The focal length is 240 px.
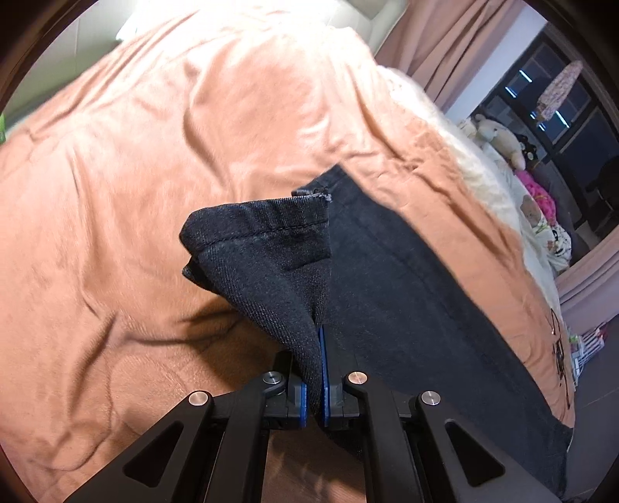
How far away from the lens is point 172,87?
0.594 feet

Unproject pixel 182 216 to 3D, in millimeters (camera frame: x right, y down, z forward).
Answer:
(-98, -38, 162)

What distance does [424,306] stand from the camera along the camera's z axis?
8.33 inches

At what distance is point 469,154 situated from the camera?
0.563m

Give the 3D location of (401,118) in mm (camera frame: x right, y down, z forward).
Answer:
(235, -381, 496)

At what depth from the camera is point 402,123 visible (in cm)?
48.7

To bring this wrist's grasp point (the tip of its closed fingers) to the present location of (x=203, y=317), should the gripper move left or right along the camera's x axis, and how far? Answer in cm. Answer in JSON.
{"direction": "left", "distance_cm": 6.4}

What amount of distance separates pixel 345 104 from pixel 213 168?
261 mm

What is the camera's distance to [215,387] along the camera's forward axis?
4.49 inches

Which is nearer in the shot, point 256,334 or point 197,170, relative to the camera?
point 256,334

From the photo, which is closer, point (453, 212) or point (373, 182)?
point (373, 182)

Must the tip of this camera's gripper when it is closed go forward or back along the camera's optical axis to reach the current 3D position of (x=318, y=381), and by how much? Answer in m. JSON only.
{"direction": "back", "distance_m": 0.051}

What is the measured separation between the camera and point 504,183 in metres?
0.659

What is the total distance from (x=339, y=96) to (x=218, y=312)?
0.364 metres

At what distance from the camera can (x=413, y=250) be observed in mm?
246

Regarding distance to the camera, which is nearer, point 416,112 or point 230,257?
point 230,257

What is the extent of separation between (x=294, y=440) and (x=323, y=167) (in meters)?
0.273

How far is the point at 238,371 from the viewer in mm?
127

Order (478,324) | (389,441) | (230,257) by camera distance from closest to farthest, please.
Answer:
1. (389,441)
2. (230,257)
3. (478,324)

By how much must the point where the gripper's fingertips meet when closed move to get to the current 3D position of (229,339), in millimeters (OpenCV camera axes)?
(-49, 10, 5)

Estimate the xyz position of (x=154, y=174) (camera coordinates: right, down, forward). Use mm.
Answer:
(-138, -81, 166)

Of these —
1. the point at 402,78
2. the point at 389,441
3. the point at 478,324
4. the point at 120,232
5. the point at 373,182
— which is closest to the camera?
the point at 389,441

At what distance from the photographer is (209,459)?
0.160 ft

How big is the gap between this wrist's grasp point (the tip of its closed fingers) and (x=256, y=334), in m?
0.038

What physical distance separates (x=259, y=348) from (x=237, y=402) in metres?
0.079

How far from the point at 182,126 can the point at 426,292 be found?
1.019 feet

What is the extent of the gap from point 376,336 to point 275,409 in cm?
13.1
